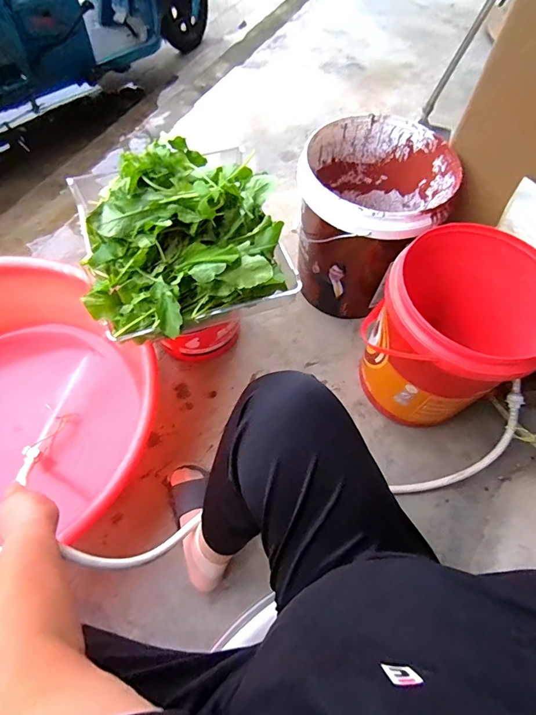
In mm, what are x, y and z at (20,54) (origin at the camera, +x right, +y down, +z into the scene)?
(-987, -1209, 1585)

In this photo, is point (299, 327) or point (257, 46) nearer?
point (299, 327)

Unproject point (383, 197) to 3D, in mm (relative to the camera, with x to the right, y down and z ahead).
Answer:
(310, -430, 1069)

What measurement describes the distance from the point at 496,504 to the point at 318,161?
88.4 cm

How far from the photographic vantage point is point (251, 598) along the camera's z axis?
30.36 inches

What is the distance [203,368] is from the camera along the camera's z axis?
40.25 inches

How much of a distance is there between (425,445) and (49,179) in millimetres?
1946

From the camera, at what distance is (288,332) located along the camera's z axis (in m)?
1.086

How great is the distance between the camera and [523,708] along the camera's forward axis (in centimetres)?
16.6

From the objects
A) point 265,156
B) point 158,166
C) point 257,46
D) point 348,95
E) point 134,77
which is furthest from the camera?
point 134,77

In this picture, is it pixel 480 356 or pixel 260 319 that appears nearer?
pixel 480 356

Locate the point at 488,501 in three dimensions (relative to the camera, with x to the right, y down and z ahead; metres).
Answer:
(0.490, 0.321, 0.884)

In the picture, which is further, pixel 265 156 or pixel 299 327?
pixel 265 156

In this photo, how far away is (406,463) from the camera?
2.954 feet

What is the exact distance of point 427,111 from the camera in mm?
1248

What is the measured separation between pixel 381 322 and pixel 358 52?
5.399 feet

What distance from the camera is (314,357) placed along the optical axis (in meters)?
1.031

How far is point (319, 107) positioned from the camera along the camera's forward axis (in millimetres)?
1584

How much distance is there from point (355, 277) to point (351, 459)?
2.148 ft

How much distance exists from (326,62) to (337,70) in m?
0.088

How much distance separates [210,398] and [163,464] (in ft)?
0.613

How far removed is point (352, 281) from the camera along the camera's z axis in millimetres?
1053

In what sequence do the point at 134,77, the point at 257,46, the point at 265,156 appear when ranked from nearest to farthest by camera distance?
the point at 265,156 < the point at 257,46 < the point at 134,77
